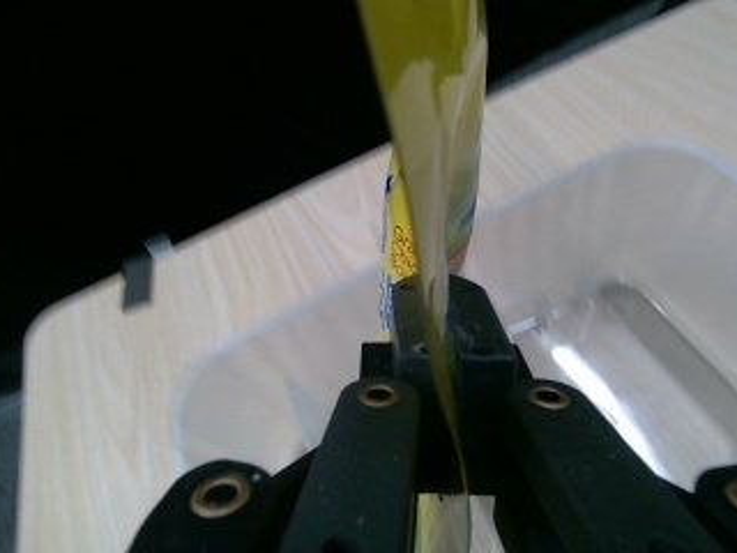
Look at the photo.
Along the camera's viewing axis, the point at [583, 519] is 0.049 metres out.
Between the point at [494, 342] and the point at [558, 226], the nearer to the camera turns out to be the point at [494, 342].
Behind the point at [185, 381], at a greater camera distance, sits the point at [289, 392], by 0.036 metres.
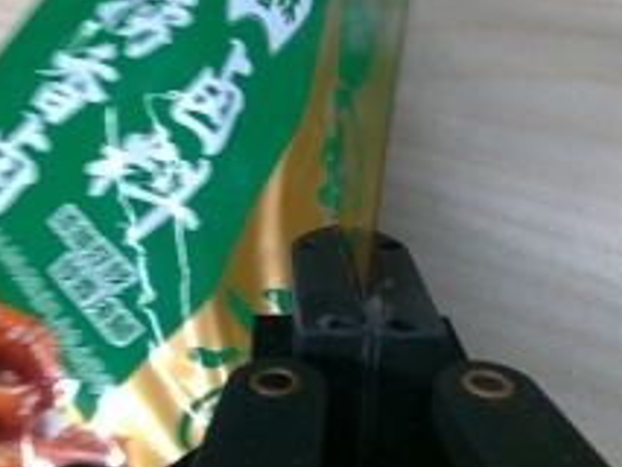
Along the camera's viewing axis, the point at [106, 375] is 0.141 metres out.
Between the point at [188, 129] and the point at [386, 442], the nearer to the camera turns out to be the point at [386, 442].
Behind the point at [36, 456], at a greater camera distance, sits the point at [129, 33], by 0.025 metres.
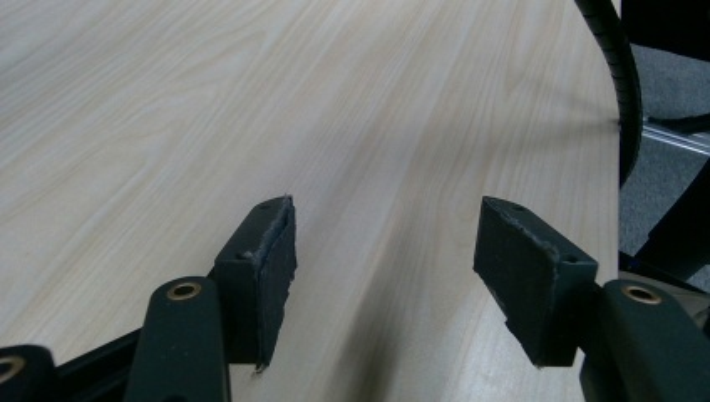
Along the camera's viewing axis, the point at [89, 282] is 0.149 metres out.
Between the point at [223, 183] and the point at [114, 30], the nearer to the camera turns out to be the point at [223, 183].
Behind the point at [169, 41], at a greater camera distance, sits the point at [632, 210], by 0.727 metres.
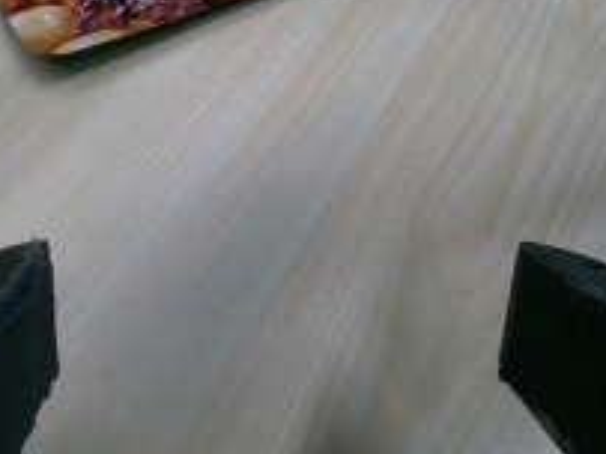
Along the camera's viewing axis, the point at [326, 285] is 0.156 metres out.
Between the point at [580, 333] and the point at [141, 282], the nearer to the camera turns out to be the point at [580, 333].
